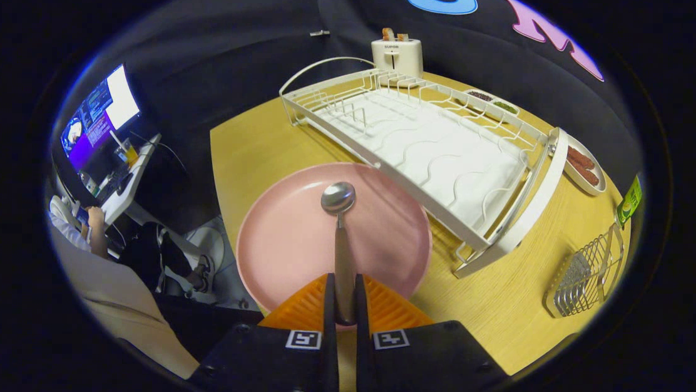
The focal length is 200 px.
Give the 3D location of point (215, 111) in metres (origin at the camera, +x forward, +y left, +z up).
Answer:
(0.729, 0.614, 0.453)

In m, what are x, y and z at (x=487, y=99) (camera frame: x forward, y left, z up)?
(0.381, -0.363, 0.288)

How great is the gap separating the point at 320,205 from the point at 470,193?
18.5cm

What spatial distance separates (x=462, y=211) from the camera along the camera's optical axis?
207 mm

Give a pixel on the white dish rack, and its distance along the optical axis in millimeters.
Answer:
(417,144), 294 millimeters

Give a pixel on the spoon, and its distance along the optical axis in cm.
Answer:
[338, 198], 23.0 cm

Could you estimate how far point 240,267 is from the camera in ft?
0.566

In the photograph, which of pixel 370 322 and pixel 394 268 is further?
pixel 394 268

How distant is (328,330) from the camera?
0.073 m

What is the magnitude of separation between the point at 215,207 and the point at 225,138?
2.851ft

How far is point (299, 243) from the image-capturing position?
21.1 cm

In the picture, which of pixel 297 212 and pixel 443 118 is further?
pixel 443 118

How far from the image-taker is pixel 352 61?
2.720ft

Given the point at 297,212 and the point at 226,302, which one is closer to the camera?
the point at 297,212

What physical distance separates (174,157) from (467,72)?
4.349 ft

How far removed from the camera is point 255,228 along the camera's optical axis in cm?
21.6

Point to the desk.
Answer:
(505, 301)

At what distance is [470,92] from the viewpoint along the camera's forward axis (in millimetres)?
417

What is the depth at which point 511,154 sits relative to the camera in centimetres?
24.8

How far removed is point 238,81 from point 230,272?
1097mm
